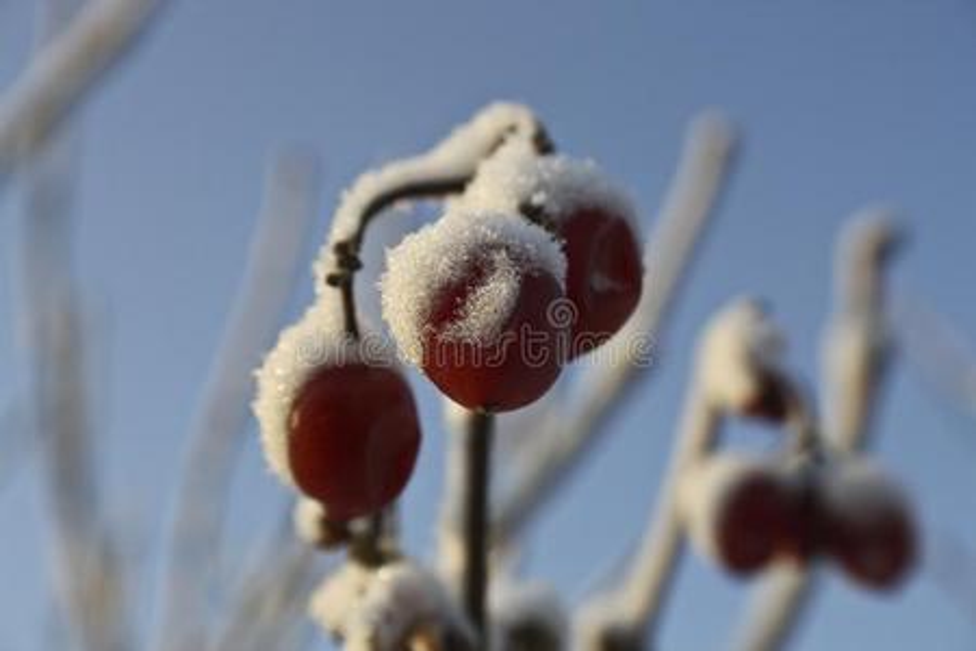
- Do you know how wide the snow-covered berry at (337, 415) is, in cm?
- ~0.9 cm.
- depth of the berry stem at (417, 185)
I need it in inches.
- ~4.9 in.
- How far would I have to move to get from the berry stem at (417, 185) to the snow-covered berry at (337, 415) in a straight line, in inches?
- ~0.6 in.
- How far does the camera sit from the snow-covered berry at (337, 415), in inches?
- ~4.8 in.
